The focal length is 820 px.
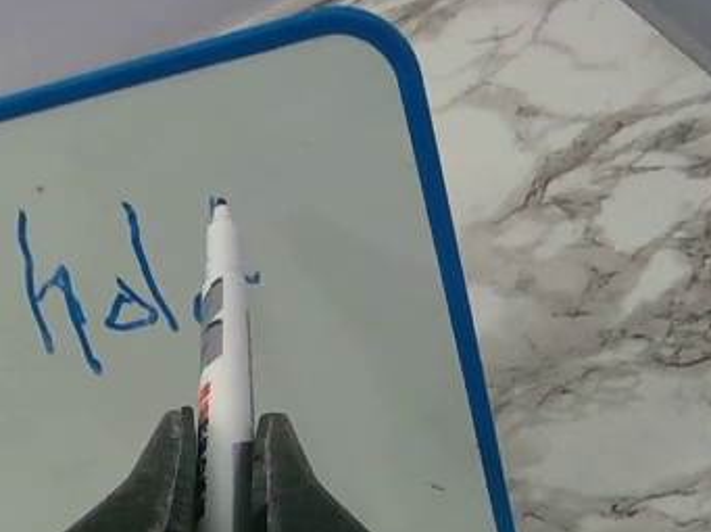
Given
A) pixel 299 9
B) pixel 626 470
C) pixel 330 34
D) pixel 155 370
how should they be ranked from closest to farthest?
pixel 330 34 → pixel 155 370 → pixel 626 470 → pixel 299 9

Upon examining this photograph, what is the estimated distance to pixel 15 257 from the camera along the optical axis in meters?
0.241

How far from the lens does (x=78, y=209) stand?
0.753ft

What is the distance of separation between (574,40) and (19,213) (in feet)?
1.177

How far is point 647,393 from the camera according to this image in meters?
0.347

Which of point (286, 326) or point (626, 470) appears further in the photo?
point (626, 470)

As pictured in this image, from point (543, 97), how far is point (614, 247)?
114 millimetres

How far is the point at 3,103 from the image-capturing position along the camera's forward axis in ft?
0.712

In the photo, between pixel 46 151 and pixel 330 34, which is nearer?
pixel 330 34

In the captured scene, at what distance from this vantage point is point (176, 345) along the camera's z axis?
0.815 feet

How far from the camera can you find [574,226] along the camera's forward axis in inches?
16.11

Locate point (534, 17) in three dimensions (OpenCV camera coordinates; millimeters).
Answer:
(106, -148, 515)

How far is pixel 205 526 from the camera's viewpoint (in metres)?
0.107

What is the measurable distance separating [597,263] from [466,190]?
8.3 cm

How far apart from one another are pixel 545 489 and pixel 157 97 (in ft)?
0.724

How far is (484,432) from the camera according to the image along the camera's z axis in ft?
0.818

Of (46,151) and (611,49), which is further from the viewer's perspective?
(611,49)

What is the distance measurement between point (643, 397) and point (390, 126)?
197 mm

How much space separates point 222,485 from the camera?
11.5cm

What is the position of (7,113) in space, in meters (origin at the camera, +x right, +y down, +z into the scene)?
(-0.095, -0.042, 0.218)

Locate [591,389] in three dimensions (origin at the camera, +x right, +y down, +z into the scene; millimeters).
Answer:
(99, 53, 354)

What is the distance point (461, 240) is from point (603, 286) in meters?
0.073

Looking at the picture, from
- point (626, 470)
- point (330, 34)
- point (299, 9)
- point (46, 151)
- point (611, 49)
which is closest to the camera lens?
point (330, 34)
